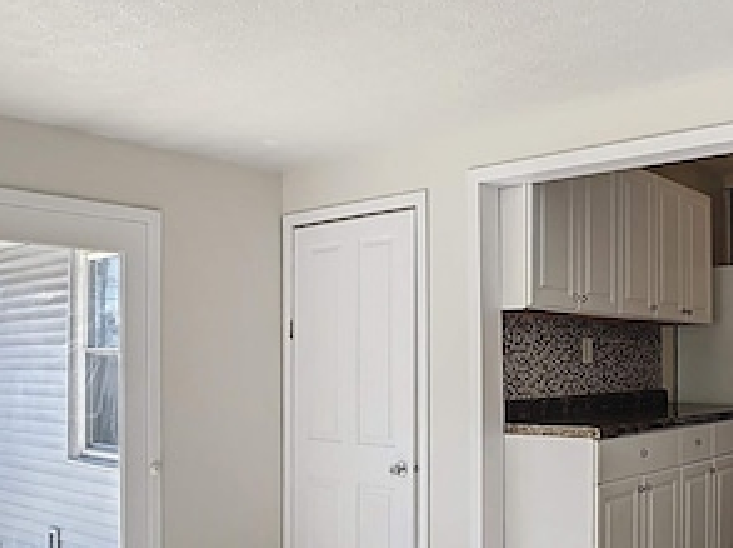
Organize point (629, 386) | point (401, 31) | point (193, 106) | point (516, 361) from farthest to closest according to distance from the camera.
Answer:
point (629, 386)
point (516, 361)
point (193, 106)
point (401, 31)

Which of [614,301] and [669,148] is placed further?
[614,301]

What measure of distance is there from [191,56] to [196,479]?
6.56 ft

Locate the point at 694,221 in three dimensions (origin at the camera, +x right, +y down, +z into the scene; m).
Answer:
(1.92, -0.30, 5.18)

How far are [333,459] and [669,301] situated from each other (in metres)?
2.06

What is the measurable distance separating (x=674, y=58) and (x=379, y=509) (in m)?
2.27

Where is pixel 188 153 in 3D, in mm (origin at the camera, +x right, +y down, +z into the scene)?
(-797, -528, 4267)

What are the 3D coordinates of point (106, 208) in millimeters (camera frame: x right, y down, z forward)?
(-1096, -259, 3981)

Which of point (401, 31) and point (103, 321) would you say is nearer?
point (401, 31)

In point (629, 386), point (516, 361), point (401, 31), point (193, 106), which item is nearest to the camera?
point (401, 31)

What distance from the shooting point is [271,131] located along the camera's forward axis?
3876mm

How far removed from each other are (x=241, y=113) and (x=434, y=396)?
1.39 metres

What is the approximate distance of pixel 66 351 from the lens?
3.83 m

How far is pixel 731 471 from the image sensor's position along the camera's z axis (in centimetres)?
468

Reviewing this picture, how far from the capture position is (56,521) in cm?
372

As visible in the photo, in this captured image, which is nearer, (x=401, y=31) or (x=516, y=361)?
(x=401, y=31)

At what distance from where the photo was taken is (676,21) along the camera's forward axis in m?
2.63

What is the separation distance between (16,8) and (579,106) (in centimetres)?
191

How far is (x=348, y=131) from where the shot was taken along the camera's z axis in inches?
152

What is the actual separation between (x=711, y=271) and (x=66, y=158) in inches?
147

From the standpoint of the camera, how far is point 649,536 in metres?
3.86

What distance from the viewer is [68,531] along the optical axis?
3.74m

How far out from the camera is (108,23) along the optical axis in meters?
2.76
